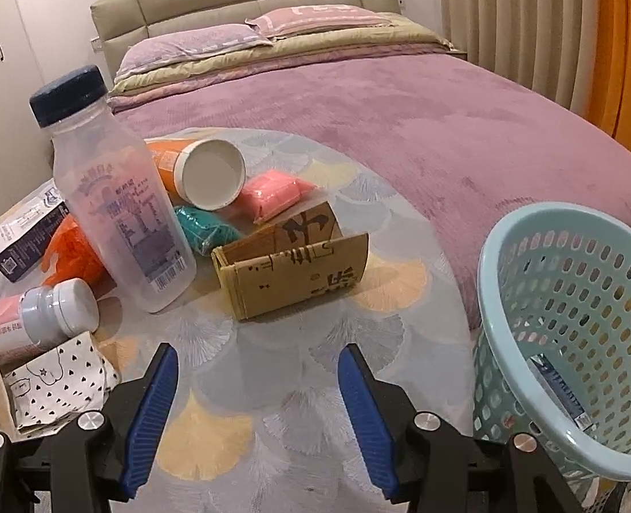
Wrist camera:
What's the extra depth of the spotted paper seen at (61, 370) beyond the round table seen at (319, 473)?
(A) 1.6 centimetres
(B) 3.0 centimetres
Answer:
(B) 3.0 centimetres
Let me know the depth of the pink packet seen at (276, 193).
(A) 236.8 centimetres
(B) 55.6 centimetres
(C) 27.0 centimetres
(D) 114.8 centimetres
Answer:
(C) 27.0 centimetres
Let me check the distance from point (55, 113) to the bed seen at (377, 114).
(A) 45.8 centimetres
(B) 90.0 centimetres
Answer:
(B) 90.0 centimetres
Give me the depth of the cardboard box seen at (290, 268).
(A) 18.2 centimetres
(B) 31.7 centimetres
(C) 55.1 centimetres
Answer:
(A) 18.2 centimetres
